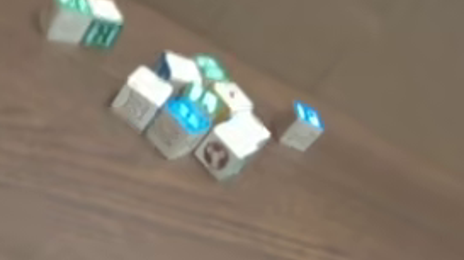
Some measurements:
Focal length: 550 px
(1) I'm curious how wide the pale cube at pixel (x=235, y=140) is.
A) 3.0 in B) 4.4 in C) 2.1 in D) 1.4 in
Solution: D
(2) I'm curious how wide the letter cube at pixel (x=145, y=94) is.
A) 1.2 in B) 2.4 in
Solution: A
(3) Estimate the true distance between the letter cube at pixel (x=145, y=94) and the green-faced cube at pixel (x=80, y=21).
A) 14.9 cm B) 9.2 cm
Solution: B
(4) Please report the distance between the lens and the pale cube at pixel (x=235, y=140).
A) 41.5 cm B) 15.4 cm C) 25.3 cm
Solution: A
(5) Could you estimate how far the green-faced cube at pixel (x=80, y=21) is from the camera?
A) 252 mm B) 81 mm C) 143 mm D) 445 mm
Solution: D
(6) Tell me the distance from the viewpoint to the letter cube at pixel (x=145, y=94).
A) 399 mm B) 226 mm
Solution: A
